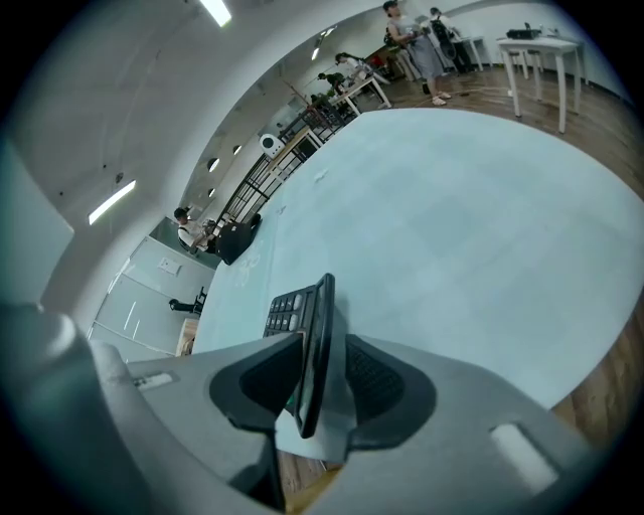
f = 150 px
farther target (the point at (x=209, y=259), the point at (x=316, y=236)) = point at (x=209, y=259)
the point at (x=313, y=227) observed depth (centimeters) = 26.7
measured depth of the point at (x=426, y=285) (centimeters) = 10.5
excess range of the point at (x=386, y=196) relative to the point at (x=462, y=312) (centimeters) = 10.3
